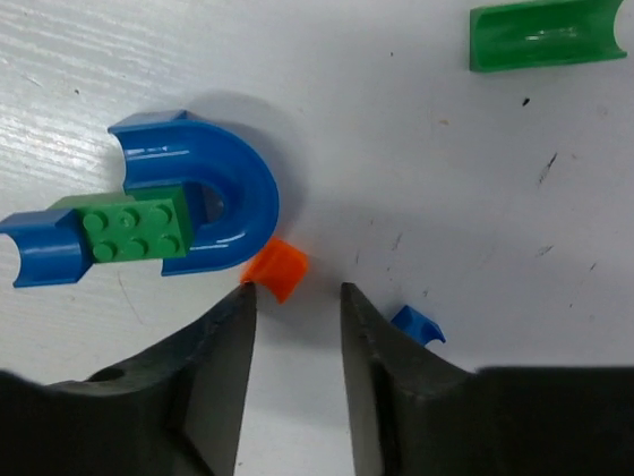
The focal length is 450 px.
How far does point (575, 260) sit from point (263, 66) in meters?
0.122

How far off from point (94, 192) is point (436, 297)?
11.7 cm

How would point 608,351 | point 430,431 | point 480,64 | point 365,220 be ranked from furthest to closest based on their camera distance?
point 608,351 > point 365,220 > point 480,64 > point 430,431

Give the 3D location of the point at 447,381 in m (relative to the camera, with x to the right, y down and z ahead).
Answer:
(0.021, 0.023, 0.071)

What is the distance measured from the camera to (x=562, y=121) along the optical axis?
13.2 cm

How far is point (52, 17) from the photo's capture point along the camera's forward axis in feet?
0.370

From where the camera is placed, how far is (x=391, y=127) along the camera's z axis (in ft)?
0.426

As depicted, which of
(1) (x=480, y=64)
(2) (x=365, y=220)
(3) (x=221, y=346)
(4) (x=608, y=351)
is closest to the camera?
(3) (x=221, y=346)

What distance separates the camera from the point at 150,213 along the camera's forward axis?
0.345ft

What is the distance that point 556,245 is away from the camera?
0.491 feet

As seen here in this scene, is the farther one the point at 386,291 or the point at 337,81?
the point at 386,291

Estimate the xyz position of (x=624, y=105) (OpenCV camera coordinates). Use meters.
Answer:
(0.091, -0.039, 0.131)

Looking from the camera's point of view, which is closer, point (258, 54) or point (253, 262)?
point (258, 54)

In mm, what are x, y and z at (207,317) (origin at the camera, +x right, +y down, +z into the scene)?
(-27, 20, 109)

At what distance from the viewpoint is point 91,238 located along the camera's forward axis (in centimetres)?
10.8

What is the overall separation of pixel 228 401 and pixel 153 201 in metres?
0.050

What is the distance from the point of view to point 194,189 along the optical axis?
121 millimetres

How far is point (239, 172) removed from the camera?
4.67 inches

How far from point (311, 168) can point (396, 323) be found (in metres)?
0.063

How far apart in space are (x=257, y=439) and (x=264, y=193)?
0.364 ft

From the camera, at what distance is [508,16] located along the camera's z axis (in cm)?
11.3

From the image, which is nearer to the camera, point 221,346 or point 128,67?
point 221,346

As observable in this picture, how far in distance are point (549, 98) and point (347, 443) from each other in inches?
5.83
